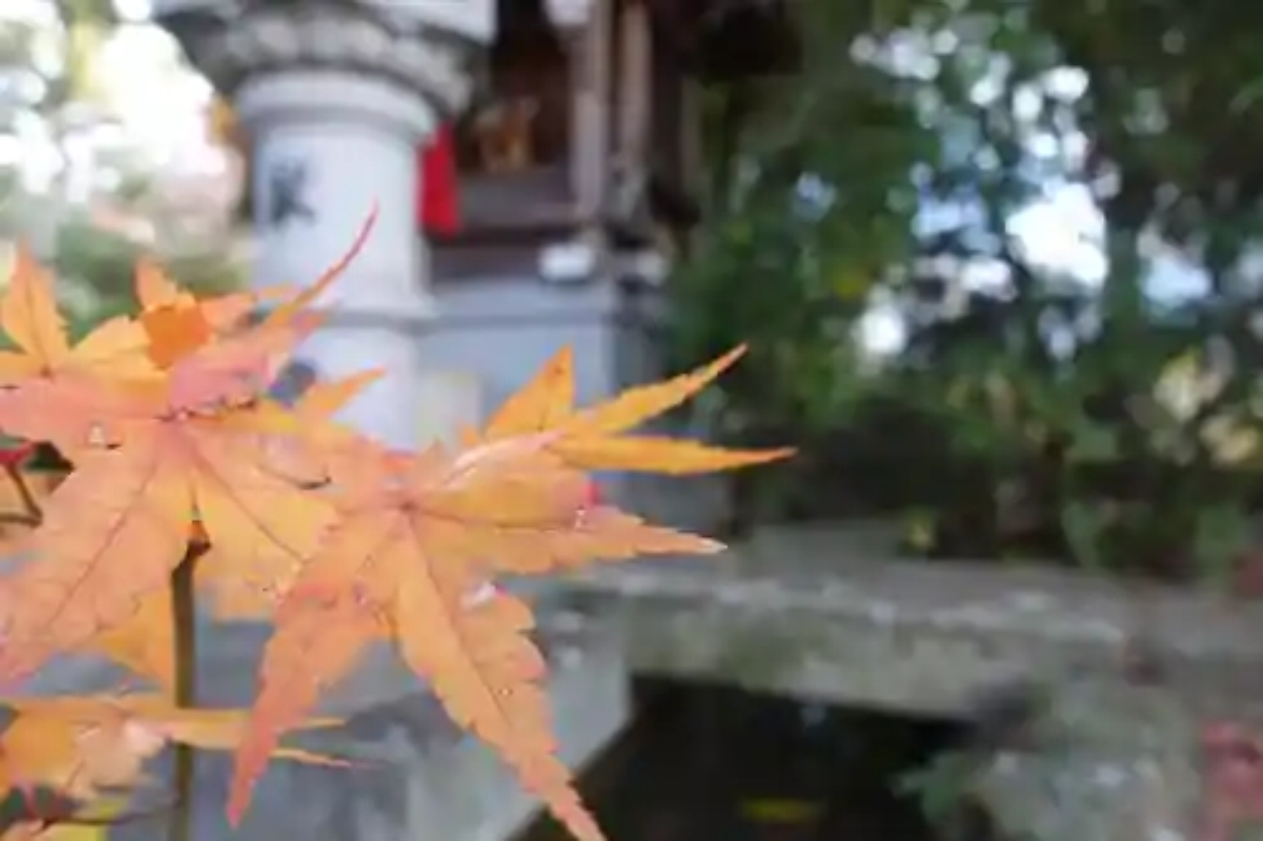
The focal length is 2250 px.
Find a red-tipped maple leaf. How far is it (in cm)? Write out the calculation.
Location: (453, 561)
Opposite edges: (231, 799), (736, 354)
Apparent span = √((736 − 231)² + (799 − 354)²) = 673 px
Physical span ≈ 7.5 cm
Distance = focal length × physical span / apparent span = 2250 × 7.5 / 673 = 25.1 cm
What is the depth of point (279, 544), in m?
0.253
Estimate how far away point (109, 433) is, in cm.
25.3
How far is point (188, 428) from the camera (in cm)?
25.3
